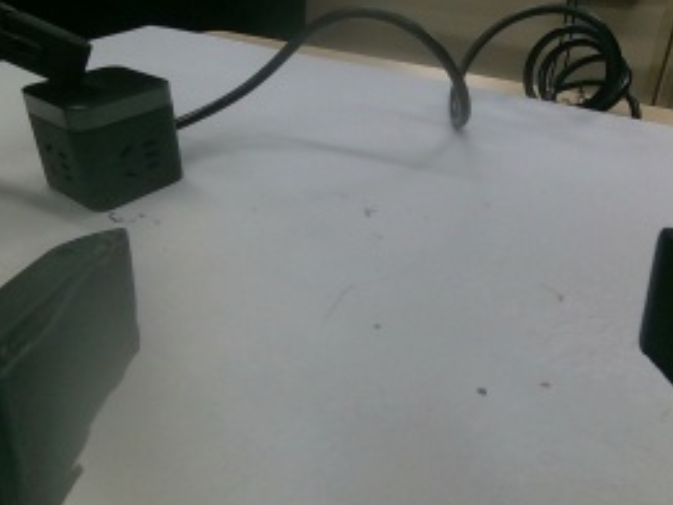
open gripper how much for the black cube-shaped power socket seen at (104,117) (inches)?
2.8 inches

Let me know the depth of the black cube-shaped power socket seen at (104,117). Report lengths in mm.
274 millimetres

